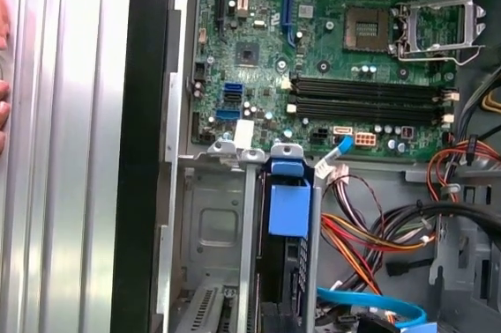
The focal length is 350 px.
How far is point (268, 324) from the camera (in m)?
0.136
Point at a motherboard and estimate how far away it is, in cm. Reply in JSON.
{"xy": [313, 55], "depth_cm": 33.0}
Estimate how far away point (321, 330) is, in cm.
28.3
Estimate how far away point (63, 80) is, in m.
0.342
